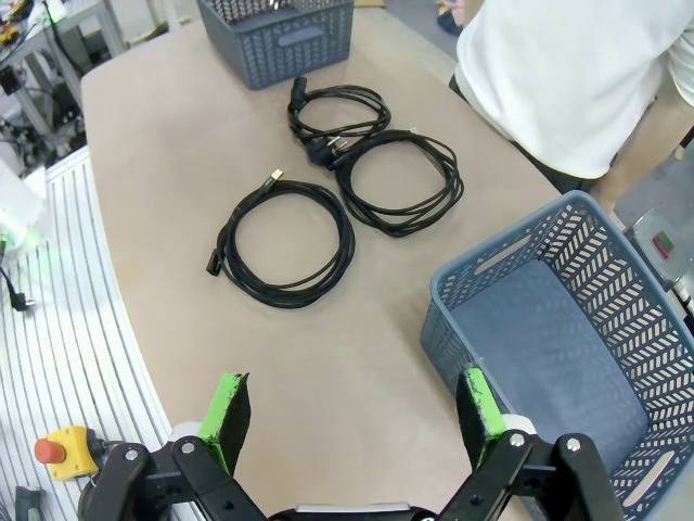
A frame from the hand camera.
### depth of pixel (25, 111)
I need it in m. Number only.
1.415

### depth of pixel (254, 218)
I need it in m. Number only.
0.494

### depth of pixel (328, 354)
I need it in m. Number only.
0.414

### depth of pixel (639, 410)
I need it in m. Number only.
0.368

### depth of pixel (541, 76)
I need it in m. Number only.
0.462

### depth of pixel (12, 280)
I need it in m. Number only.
0.605

